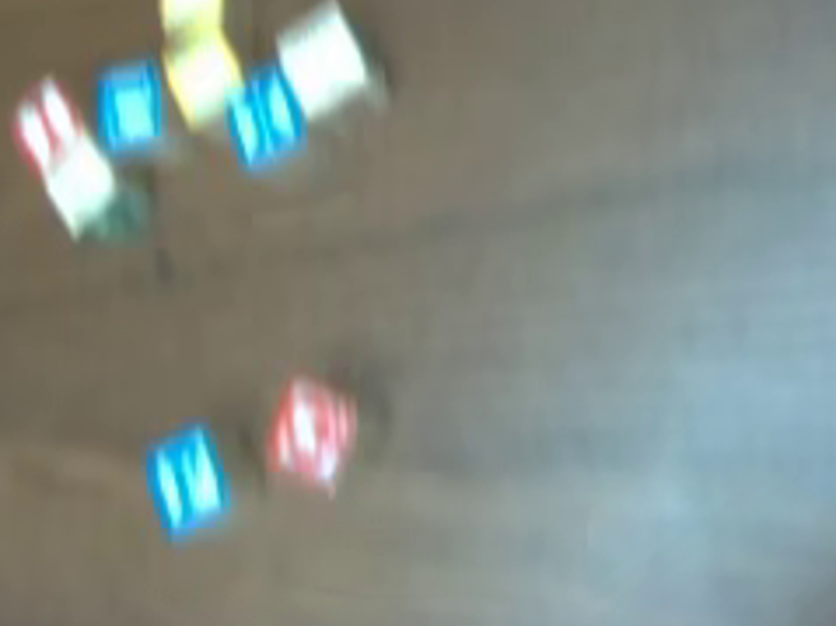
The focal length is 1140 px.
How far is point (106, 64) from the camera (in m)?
0.531
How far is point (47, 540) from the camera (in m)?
0.488
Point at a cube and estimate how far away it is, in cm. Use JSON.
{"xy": [190, 480], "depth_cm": 43.2}
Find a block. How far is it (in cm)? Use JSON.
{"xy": [267, 113], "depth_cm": 45.5}
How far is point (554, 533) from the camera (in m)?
0.404
